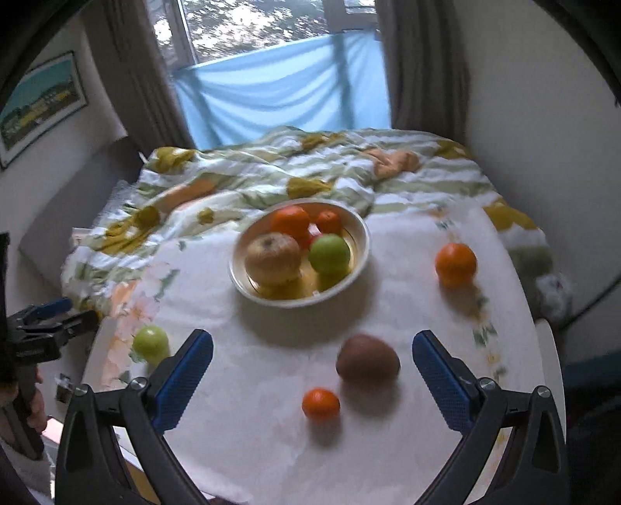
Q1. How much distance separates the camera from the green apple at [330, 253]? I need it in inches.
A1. 11.1 inches

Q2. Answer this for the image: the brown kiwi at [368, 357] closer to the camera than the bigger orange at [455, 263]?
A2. yes

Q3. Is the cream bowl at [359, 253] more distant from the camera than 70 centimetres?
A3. no

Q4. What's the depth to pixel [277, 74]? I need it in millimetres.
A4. 1088 millimetres

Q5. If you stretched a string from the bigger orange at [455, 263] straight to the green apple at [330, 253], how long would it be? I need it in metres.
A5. 0.154 metres

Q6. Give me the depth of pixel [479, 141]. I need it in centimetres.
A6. 87.3 centimetres

